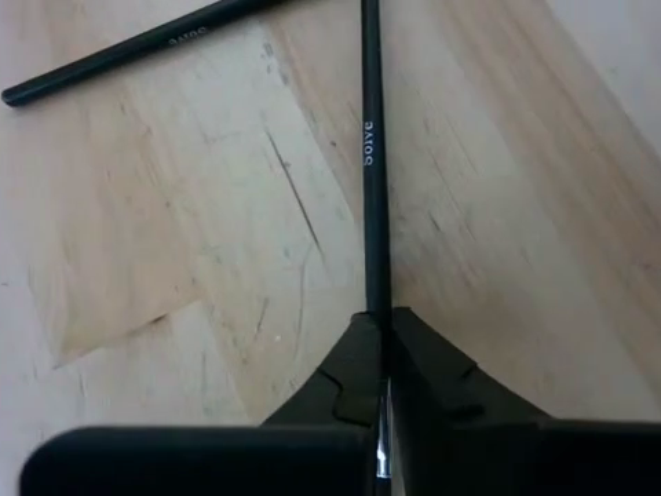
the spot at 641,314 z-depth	9.9 cm
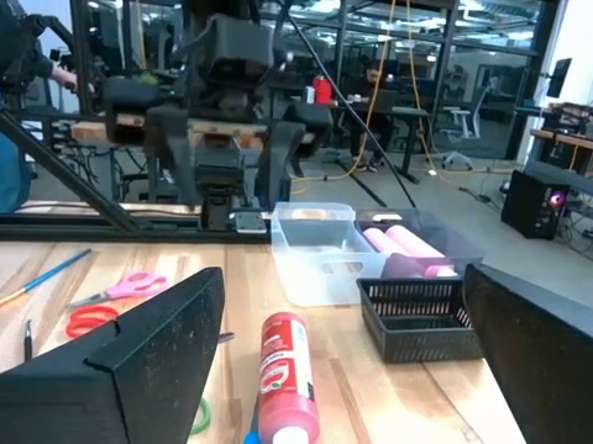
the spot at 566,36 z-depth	431.1 cm
